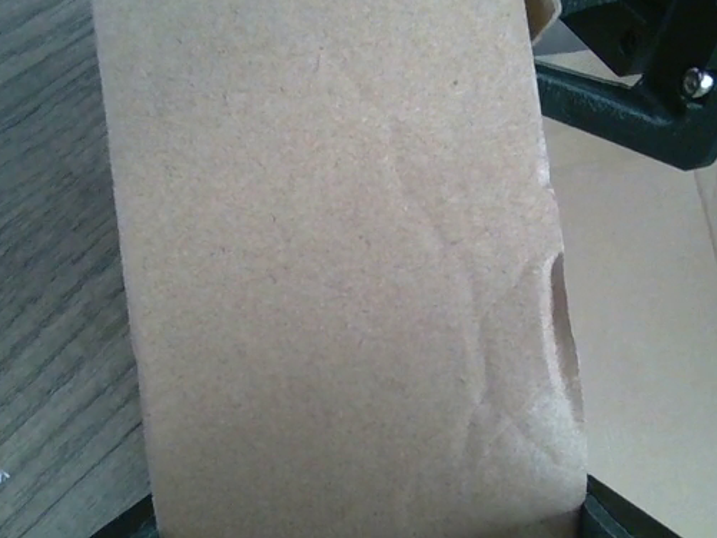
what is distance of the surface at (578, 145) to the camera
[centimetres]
I'd estimate 31.7cm.

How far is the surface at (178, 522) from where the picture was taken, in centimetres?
It's 7.5cm away.

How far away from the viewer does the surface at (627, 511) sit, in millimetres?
Approximately 73mm.

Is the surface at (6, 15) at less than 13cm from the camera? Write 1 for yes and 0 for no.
0

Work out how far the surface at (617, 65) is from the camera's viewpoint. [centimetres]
Its depth is about 17.8cm.

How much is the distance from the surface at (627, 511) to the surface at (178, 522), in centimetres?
6.1cm

